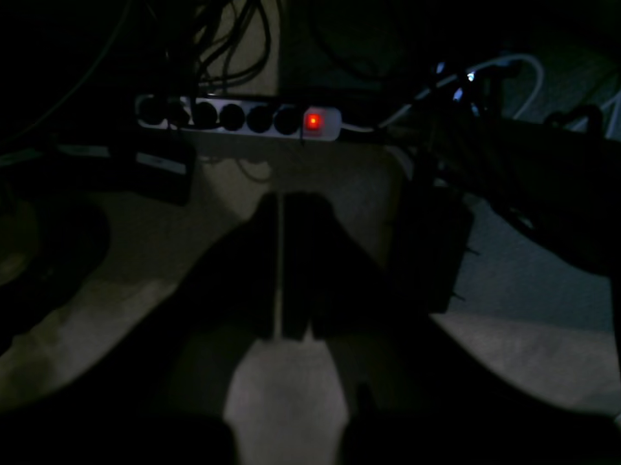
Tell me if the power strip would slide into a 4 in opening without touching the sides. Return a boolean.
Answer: True
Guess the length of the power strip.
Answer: Roughly 12.3 in
